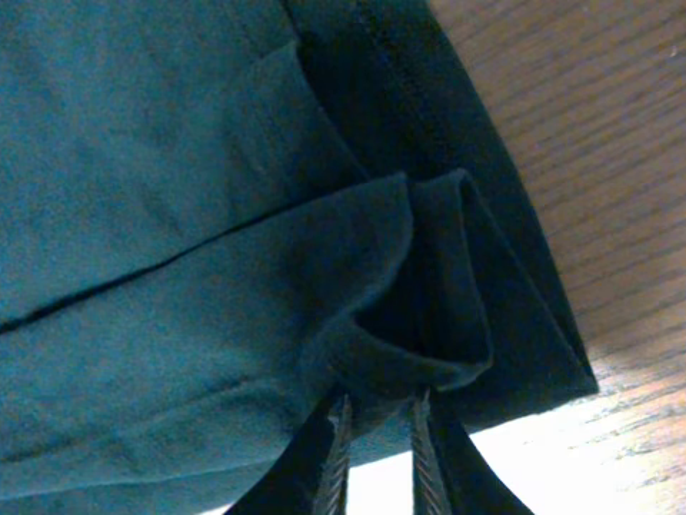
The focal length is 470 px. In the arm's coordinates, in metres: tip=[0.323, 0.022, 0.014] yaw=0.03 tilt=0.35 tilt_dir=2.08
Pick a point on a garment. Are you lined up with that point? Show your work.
Garment: pixel (230, 213)
Where the gripper would land: (387, 402)
Gap right in the image ~ -0.042 m
Gap up in the image ~ 0.042 m
Image right, in the arm's axes = (cos(yaw), sin(yaw)) = (cos(0.03), sin(0.03)) = (1.000, 0.030)
Image up, in the arm's axes = (-sin(yaw), cos(yaw)) = (-0.030, 1.000)
Move = gap right * image right + gap up * image up = -0.042 * (1.000, 0.030) + 0.042 * (-0.030, 1.000) = (-0.043, 0.041) m
Goal = tip + move = (0.323, 0.022) + (-0.043, 0.041) = (0.280, 0.063) m
Length of the move = sqrt((-0.043)**2 + 0.041**2) = 0.059 m
Lined up (within 0.02 m)? 0.059 >= 0.02, so no
